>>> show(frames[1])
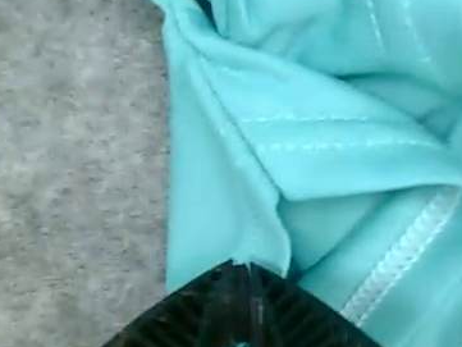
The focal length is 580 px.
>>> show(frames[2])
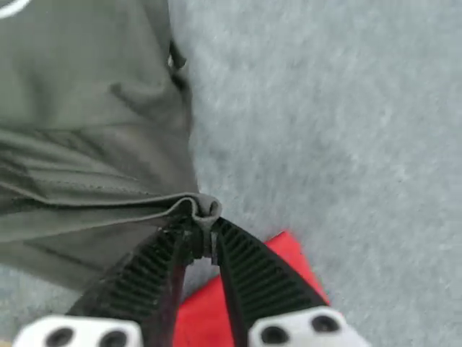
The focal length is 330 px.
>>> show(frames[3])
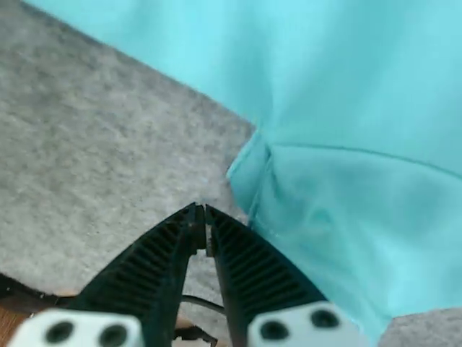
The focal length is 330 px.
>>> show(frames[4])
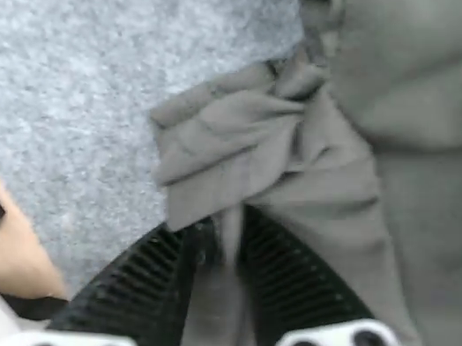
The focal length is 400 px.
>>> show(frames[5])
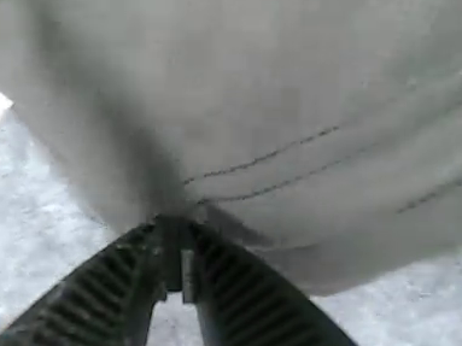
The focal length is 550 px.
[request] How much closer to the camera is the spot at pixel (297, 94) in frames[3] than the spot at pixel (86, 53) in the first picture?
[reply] 4.8 centimetres
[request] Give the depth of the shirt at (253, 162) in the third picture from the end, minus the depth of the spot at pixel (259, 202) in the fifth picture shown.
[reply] -2.7 centimetres
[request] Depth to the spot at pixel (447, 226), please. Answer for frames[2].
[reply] around 37.0 centimetres
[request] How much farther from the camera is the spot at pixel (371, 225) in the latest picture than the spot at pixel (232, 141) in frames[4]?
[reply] 4.6 centimetres
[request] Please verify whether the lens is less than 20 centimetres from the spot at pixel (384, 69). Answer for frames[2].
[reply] no
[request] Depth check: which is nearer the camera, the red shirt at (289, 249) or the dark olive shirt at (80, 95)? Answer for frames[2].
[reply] the dark olive shirt
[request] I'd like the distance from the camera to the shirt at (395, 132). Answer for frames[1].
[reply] around 13.0 centimetres
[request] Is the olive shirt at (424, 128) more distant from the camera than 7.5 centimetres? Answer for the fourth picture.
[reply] yes
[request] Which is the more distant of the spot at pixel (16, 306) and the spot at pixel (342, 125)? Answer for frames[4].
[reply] the spot at pixel (16, 306)
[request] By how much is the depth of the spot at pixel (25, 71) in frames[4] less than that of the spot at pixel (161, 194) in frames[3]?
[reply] 3.6 centimetres
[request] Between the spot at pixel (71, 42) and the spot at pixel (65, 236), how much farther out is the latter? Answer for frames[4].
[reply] around 3.2 centimetres
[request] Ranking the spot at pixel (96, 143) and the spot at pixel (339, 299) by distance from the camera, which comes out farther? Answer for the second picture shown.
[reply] the spot at pixel (339, 299)
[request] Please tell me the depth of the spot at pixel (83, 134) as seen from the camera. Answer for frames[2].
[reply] around 20.6 centimetres
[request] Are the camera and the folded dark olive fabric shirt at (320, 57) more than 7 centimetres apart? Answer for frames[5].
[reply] yes
